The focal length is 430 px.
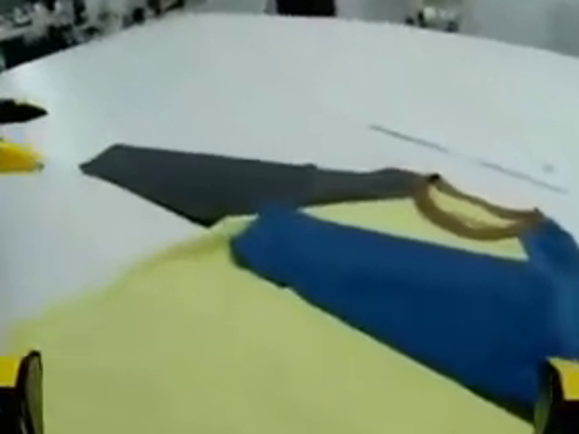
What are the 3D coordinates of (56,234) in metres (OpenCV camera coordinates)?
(-0.258, 0.026, 0.434)

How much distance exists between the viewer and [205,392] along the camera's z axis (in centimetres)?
26.7

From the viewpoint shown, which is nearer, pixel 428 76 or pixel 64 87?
pixel 428 76

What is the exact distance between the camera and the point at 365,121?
596mm

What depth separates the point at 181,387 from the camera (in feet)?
0.884

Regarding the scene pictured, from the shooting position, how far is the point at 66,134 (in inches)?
27.56

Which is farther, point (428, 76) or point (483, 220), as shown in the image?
point (428, 76)

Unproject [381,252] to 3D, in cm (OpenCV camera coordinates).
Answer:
(7.6, 3.1, 35.6)

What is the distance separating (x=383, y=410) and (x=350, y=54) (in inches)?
32.77

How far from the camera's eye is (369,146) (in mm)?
529

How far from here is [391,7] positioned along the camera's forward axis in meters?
2.853

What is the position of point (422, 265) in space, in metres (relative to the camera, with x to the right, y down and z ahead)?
(0.106, 0.040, 0.338)

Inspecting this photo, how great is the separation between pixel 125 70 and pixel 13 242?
0.747m

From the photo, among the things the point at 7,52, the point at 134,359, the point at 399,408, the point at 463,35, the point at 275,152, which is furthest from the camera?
the point at 7,52

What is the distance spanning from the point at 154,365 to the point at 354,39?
3.164 ft

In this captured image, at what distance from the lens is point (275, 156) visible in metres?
0.534

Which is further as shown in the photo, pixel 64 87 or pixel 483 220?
pixel 64 87

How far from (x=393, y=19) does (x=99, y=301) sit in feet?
10.195

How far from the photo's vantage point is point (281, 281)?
346 mm

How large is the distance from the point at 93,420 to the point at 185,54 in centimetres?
104.4

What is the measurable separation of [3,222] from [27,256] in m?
0.110

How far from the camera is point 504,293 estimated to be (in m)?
0.295

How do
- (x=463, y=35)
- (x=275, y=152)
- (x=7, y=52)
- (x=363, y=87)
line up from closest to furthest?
(x=275, y=152) < (x=363, y=87) < (x=463, y=35) < (x=7, y=52)
